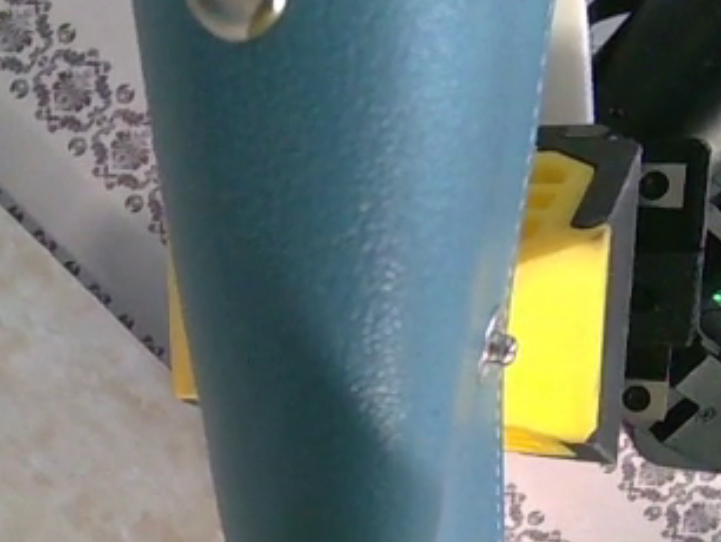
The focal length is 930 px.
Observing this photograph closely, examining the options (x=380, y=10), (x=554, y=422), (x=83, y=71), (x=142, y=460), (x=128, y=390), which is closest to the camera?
(x=380, y=10)

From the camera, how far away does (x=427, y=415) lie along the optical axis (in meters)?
0.068

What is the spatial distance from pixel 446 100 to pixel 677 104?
0.674 ft

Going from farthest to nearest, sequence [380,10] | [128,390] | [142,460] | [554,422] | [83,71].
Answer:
[83,71] → [128,390] → [142,460] → [554,422] → [380,10]

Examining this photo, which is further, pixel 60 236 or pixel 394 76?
pixel 60 236

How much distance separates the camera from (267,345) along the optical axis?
6.4 centimetres

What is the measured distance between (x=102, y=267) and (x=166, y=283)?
0.053 m

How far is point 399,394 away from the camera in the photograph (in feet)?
0.215

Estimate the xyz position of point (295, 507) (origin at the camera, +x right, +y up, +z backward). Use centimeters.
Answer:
(-0.5, -1.7, -6.7)

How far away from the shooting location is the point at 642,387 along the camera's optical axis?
20.8 centimetres

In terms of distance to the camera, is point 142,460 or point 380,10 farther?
point 142,460

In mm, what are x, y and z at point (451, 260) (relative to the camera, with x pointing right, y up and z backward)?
(6, 1, -67)

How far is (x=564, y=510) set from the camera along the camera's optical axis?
0.770 metres

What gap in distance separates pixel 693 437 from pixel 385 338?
0.253 metres

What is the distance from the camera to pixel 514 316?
0.138m

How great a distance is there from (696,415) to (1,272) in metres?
0.453

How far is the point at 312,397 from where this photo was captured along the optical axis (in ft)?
0.210

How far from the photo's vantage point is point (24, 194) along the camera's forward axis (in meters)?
0.729

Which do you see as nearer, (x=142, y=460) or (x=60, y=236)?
(x=142, y=460)

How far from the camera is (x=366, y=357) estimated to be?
6.4 centimetres

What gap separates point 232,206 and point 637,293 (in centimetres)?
15.4

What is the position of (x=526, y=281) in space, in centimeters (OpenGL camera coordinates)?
(2.4, -0.2, -13.8)
